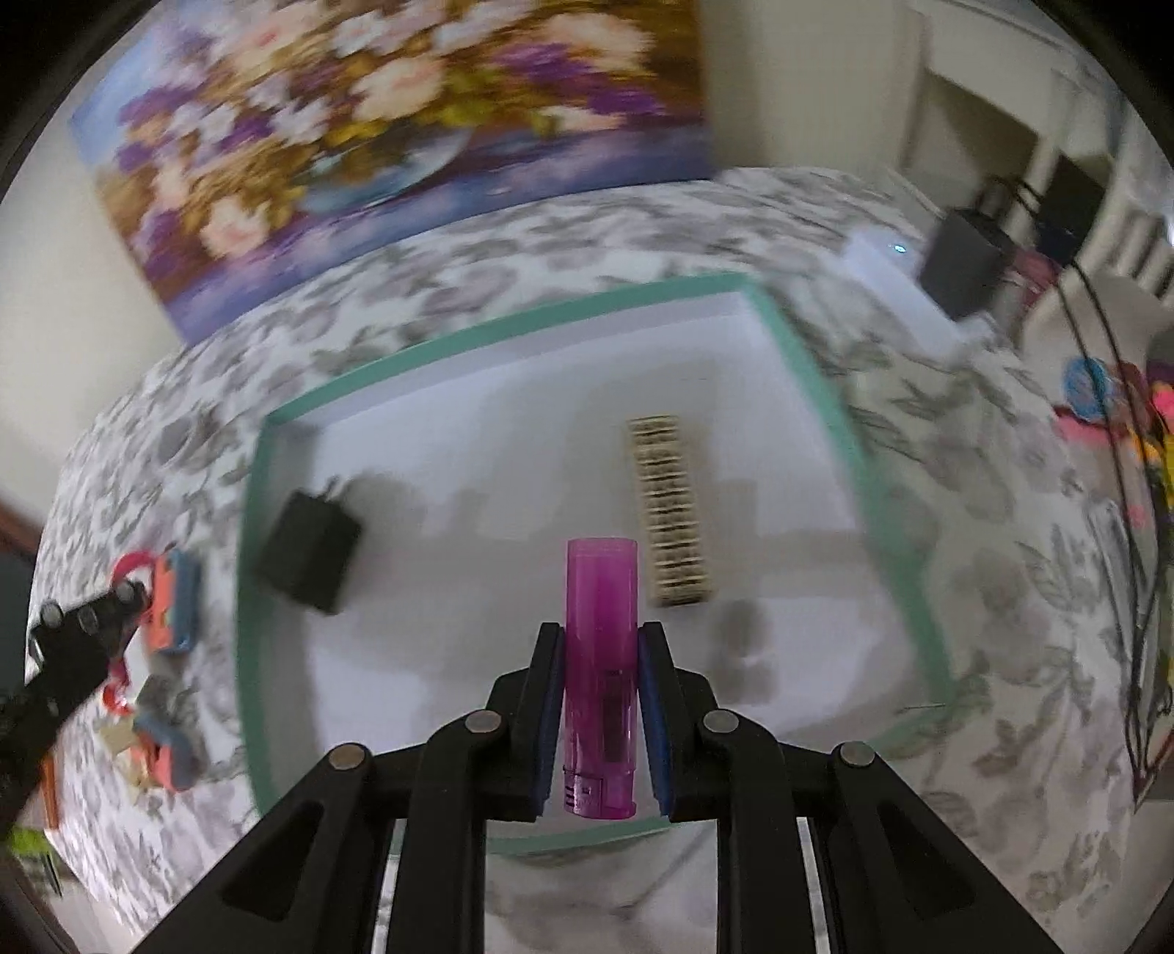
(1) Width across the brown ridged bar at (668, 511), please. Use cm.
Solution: About 2.1 cm across.
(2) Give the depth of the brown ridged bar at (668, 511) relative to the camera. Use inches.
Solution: Close to 6.9 in.
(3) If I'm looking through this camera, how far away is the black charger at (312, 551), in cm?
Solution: It's roughly 17.3 cm from the lens.
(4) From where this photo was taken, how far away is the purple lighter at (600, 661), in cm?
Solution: About 11.3 cm.
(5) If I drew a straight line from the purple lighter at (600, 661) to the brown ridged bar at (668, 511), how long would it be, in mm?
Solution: approx 79 mm
